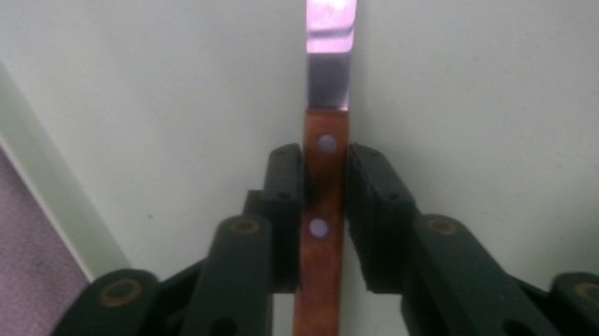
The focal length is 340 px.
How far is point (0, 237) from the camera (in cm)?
15.6
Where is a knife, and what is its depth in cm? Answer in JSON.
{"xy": [332, 85], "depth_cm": 9.0}
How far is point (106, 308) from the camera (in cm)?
5.1
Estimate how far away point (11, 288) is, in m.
0.156
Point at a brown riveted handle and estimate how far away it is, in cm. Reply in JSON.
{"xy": [327, 123], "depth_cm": 8.8}
